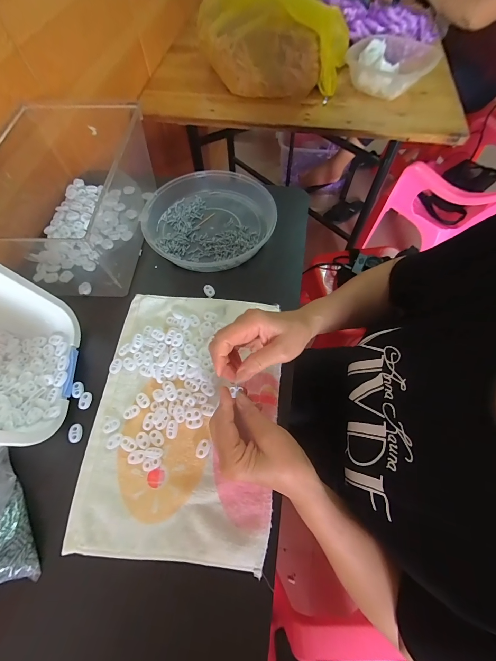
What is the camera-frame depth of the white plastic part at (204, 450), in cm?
34.1
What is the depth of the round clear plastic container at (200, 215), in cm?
50.2
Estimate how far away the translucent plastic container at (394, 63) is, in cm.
74.7
